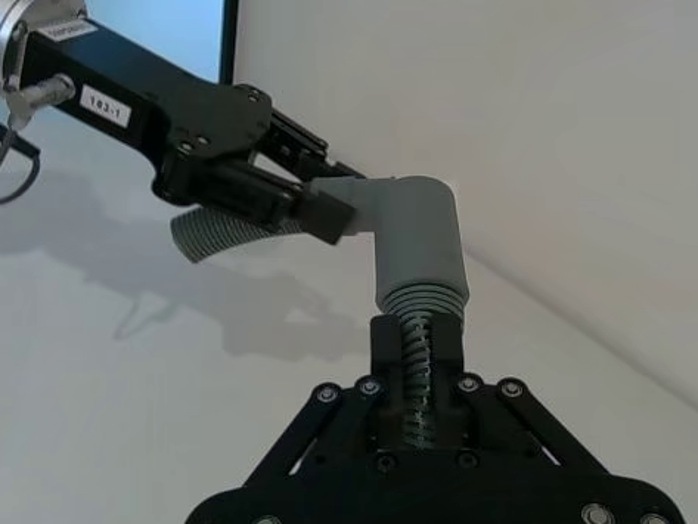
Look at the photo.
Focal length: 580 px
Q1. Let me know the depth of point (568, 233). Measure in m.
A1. Close to 0.471 m.

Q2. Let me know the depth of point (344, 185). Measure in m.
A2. Close to 0.227 m.

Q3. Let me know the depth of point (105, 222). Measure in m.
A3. Close to 0.523 m.

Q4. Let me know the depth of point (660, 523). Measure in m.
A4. Close to 0.099 m.

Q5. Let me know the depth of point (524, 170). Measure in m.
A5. Close to 0.479 m.

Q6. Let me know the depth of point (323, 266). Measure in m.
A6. Close to 0.502 m.

